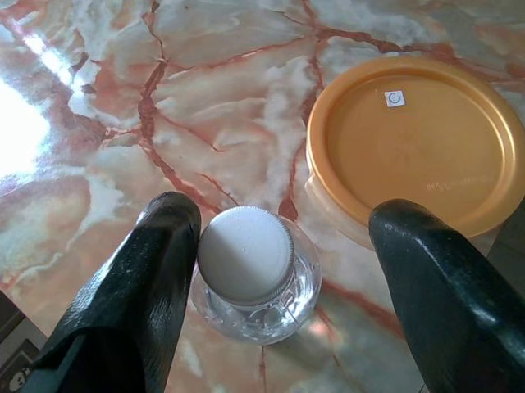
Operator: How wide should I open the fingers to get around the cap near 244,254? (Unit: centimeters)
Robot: 2.7 centimeters
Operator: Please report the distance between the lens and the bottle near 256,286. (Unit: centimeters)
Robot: 8.9 centimeters
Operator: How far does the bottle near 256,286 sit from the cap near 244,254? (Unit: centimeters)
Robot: 0.9 centimeters
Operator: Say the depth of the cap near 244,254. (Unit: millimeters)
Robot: 93 millimeters
